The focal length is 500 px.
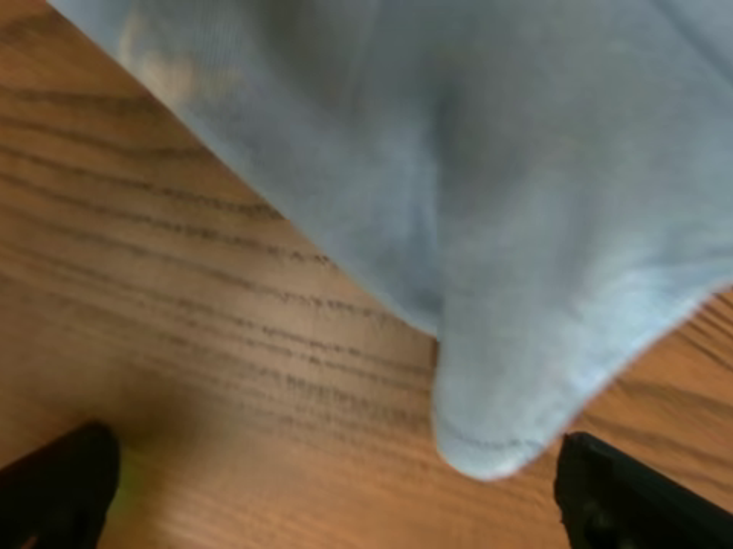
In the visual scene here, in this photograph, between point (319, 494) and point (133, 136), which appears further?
point (319, 494)

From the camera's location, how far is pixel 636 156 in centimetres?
11.5

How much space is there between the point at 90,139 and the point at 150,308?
46mm

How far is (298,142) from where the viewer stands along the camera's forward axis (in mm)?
113

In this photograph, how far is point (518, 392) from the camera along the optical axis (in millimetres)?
145

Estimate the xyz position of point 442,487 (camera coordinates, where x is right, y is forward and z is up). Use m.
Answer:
(0.025, 0.163, -0.070)

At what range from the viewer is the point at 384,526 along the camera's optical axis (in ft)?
0.566

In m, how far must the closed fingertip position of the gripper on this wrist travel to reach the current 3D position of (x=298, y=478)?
0.077

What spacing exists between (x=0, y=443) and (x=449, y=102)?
17.3 cm

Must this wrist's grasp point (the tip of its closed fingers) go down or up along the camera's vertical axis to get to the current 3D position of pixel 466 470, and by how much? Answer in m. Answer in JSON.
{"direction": "down", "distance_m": 0.028}

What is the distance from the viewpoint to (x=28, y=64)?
105mm

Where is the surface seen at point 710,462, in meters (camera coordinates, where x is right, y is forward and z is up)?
(0.107, 0.158, -0.059)

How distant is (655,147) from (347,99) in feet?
0.230

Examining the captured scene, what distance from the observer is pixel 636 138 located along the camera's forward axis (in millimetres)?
113

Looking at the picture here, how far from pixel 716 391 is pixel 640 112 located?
0.286 ft

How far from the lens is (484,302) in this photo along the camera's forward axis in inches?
5.18

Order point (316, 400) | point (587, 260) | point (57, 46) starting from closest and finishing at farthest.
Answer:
point (57, 46) → point (587, 260) → point (316, 400)

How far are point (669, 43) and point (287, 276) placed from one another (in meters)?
0.099

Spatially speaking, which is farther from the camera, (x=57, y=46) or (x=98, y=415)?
(x=98, y=415)

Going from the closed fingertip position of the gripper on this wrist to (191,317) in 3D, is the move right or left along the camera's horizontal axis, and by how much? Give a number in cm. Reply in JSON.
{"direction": "left", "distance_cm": 4.2}

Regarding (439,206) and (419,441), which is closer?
(439,206)

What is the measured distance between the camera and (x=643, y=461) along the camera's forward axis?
6.22 inches

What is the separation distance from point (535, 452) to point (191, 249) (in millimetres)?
118

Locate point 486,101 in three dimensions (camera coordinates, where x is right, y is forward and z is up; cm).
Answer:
(2.6, 10.9, 3.8)

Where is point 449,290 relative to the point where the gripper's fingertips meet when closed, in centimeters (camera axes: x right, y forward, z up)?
(2.7, 3.5, 3.0)

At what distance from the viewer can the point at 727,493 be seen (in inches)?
6.47

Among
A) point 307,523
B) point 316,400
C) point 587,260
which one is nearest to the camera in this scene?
point 587,260
